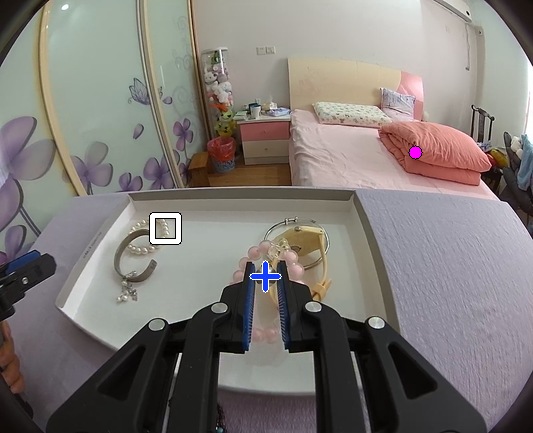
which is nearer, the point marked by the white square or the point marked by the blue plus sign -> the point marked by the blue plus sign
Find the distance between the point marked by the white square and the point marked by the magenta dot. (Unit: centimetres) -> around 111.1 cm
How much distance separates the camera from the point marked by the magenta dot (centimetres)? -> around 80.8 cm
